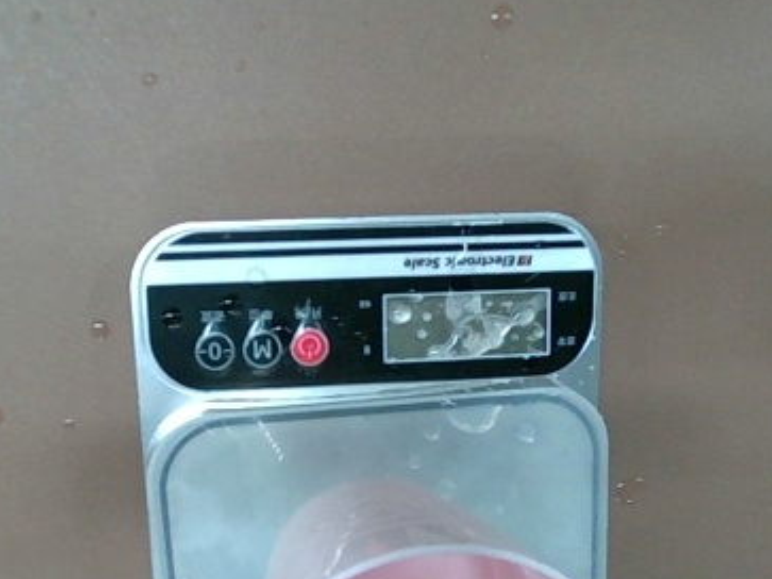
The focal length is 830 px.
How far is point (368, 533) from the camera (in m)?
0.177
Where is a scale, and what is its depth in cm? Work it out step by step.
Location: (317, 354)
Endpoints: (147, 484), (604, 457)
Size in pixels = √((604 - 147)² + (484 - 457)²) = 458 px
Actual size ≈ 14.1 cm
Distance = focal length × actual size / size in pixels = 830 × 14.1 / 458 = 25.6 cm
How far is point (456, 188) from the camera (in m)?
0.269
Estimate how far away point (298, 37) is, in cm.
25.4
